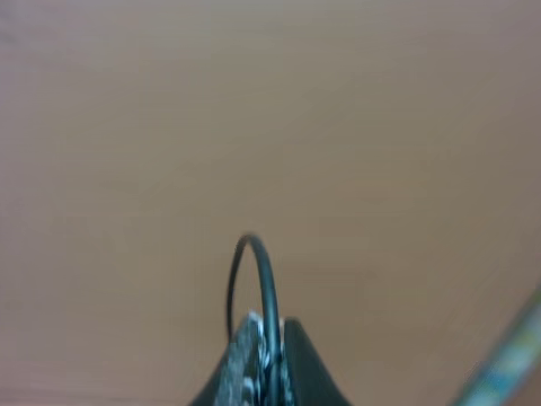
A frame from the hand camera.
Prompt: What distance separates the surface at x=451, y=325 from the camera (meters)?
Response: 0.50

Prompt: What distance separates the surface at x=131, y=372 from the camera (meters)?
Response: 0.52

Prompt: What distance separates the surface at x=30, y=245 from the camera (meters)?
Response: 0.41

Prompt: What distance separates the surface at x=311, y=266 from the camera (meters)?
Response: 0.44

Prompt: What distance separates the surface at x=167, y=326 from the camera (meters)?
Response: 0.48

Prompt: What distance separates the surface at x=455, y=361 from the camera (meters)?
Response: 0.53

